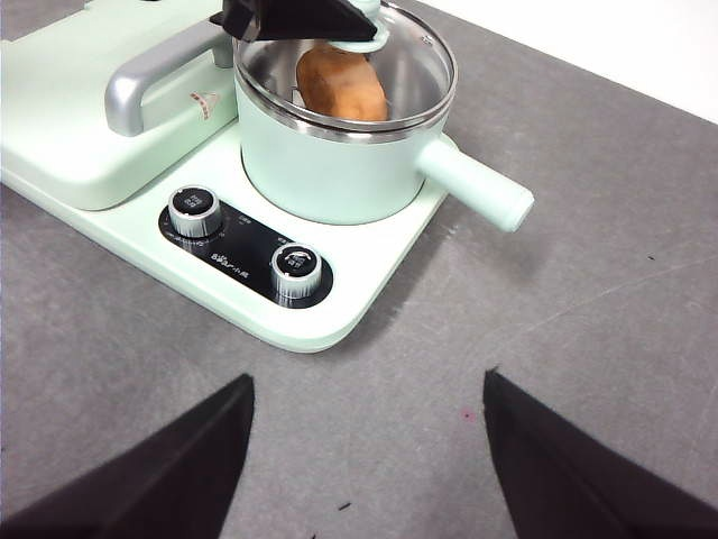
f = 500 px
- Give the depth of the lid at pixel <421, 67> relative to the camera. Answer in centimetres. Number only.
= 38.4
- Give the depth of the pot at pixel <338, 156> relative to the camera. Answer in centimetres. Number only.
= 32.8
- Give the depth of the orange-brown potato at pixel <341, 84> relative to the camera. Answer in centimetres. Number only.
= 35.5
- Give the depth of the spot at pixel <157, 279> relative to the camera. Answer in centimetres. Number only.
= 36.1
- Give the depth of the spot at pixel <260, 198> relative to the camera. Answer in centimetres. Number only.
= 38.9
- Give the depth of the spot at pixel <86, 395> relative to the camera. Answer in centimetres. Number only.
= 33.6
